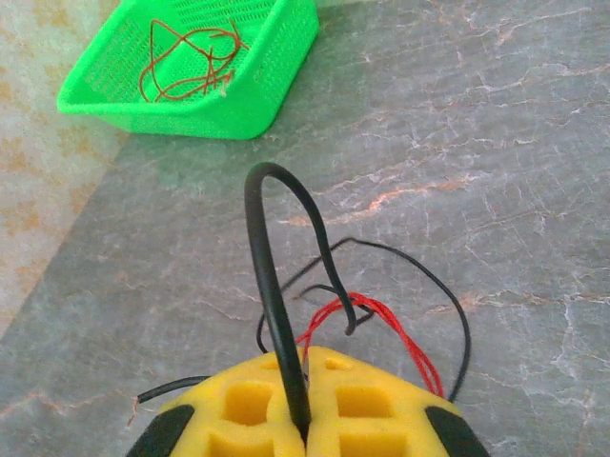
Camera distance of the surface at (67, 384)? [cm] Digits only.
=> 40.2
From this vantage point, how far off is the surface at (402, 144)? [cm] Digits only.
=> 34.5
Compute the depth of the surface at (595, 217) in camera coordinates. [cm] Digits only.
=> 24.8
